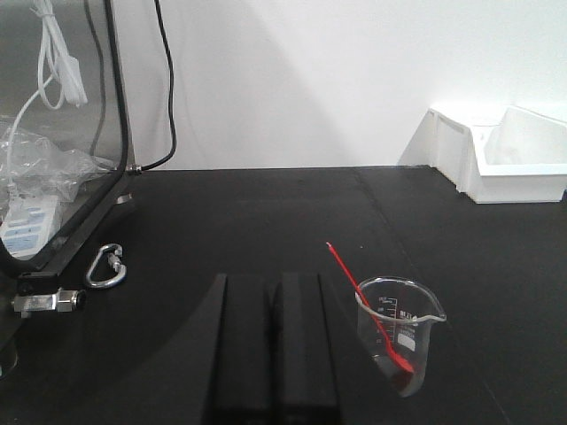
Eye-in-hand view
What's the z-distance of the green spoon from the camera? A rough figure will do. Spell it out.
Green spoon not visible.
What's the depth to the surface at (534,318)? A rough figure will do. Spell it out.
Forty-one centimetres.
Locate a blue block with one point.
Blue block not found.
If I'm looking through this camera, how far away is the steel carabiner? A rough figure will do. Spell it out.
Fifty-one centimetres.
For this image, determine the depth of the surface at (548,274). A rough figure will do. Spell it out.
Forty-eight centimetres.
